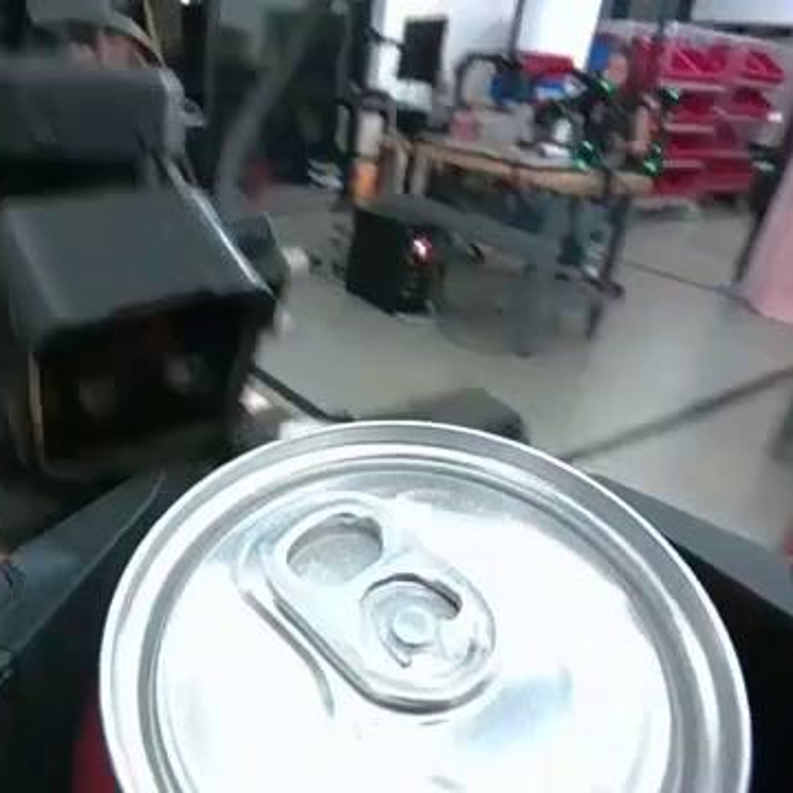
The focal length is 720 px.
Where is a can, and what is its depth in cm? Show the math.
Position in the image: (410, 620)
Endpoints: (111, 606), (712, 606)
Apparent span = 712 - 111 = 601 px
Actual span ≈ 6.0 cm
Depth = focal length * actual span / apparent span = 720 * 6.0 / 601 = 7.2 cm
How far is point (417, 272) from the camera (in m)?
3.516
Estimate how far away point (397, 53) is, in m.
3.976
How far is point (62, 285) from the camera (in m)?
0.120
